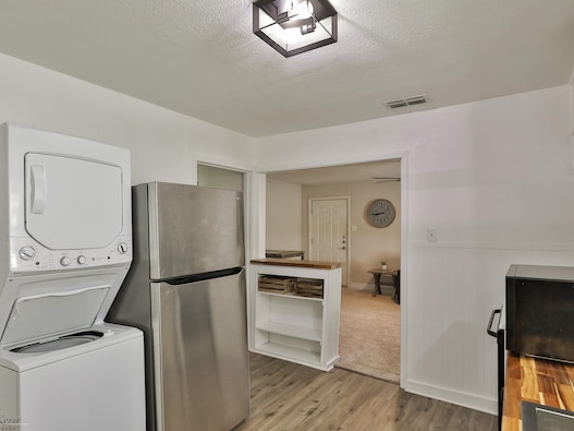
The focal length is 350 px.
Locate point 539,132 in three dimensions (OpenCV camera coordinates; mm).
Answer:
(1765, -577, 2462)

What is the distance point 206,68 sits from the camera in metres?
2.14

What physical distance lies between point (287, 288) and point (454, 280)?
1.59 metres

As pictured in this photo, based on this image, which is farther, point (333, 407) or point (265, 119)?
point (265, 119)

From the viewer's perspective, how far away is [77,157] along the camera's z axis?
5.45ft

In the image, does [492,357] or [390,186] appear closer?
[492,357]

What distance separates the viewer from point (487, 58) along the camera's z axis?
6.57 feet

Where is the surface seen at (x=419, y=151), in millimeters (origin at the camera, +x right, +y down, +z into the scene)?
(1098, -530, 2909)

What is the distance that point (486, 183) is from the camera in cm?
263

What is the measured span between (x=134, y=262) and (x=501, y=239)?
2511 millimetres

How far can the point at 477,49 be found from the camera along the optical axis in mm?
1902

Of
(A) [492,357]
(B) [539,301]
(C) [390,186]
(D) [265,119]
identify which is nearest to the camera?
(B) [539,301]

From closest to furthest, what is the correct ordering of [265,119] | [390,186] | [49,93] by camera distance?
[49,93]
[265,119]
[390,186]

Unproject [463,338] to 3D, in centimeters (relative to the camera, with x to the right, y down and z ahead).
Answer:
(136, 95, 269)

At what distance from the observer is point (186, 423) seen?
200 cm

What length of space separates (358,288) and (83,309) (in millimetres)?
6099

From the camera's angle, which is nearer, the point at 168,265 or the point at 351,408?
the point at 168,265

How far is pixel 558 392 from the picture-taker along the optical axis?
1159 mm

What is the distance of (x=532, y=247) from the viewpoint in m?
2.47

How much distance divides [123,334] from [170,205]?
0.72 metres

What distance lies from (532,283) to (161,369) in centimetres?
184

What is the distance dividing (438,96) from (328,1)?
1.45 meters

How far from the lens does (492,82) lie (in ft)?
7.65
